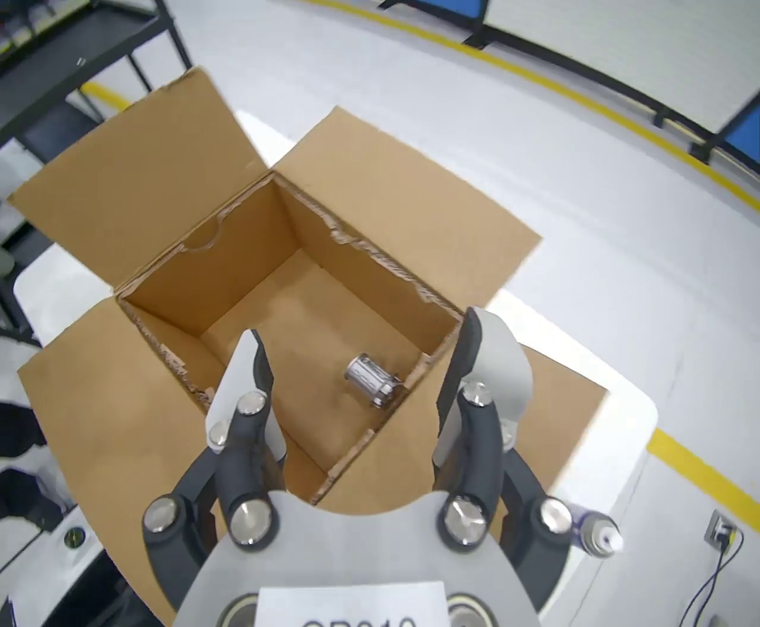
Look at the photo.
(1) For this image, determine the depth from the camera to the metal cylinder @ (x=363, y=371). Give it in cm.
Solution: Approximately 37.3 cm
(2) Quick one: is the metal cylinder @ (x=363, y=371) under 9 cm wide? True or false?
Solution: True
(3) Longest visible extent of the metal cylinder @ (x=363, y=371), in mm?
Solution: Approximately 68 mm
